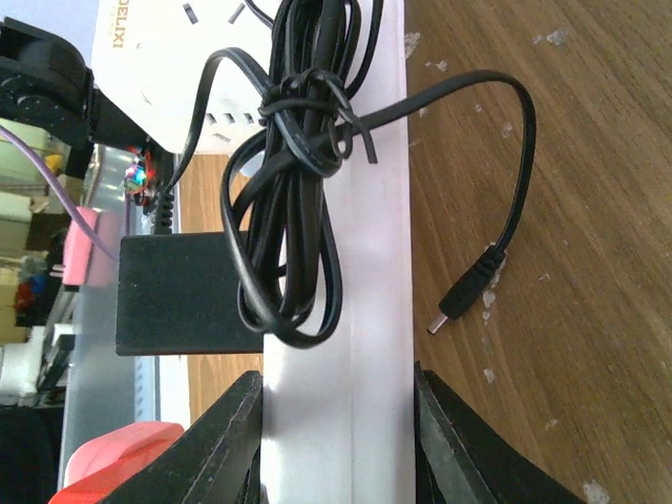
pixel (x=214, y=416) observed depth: 6.9 centimeters.
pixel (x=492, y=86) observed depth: 13.8 centimeters.
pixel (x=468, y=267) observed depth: 13.6 centimeters.
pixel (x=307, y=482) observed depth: 8.2 centimeters.
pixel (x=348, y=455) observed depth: 8.2 centimeters.
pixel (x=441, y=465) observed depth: 6.8 centimeters.
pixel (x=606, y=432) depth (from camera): 10.0 centimeters.
